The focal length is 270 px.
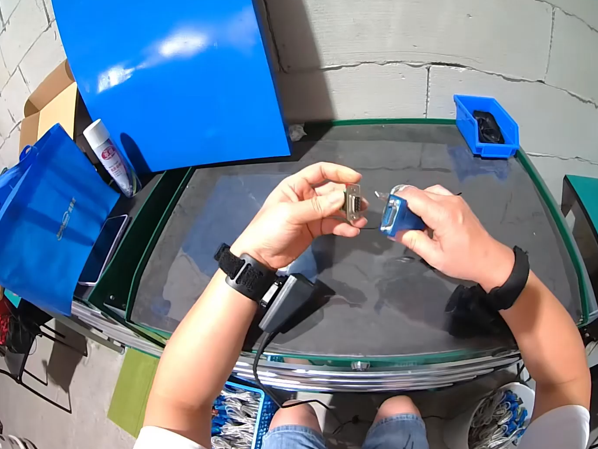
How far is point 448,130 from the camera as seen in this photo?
0.49m

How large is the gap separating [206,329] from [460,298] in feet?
0.86

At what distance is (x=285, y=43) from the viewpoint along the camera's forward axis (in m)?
0.43

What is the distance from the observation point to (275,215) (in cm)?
24.1

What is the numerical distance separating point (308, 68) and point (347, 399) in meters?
1.12

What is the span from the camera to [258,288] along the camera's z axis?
0.843 ft

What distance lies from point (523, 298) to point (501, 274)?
38 millimetres

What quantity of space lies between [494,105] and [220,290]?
60.7cm

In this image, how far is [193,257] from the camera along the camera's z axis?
15.25 inches

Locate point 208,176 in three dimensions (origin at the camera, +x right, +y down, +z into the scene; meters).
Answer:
(-0.186, -0.099, 0.520)

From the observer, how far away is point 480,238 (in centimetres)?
20.3

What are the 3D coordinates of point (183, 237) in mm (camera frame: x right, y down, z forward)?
(-193, 22, 418)

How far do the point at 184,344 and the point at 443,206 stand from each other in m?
0.28

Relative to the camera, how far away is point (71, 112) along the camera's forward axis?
0.44m

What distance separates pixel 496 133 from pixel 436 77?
0.552ft

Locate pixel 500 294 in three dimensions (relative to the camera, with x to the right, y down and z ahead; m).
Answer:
(0.189, 0.067, 0.192)

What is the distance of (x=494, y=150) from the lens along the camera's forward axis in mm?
385

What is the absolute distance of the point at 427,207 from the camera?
21.7 cm
